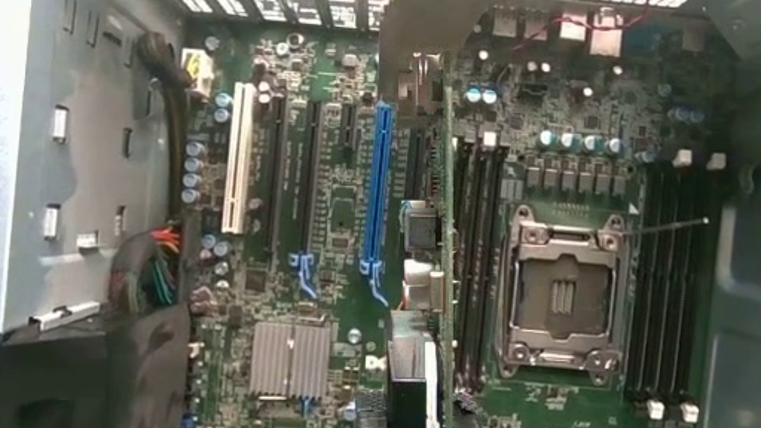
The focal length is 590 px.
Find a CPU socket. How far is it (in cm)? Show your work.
Location: (559, 269)
Edges: (559, 368), (563, 227)
Size in the image = sqrt((563 - 559)^2 + (368 - 227)^2) = 141 px
Real size: about 8.4 cm
Depth = focal length * real size / size in the image = 590 * 8.4 / 141 = 35.1 cm
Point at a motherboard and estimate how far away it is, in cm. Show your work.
Location: (572, 183)
Edges: (201, 242), (712, 254)
Size in the image = sqrt((712 - 201)^2 + (254 - 242)^2) = 511 px
Real size: about 30.4 cm
Depth = focal length * real size / size in the image = 590 * 30.4 / 511 = 35.1 cm
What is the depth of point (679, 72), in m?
0.35
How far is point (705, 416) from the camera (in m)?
0.35
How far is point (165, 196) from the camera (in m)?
0.34
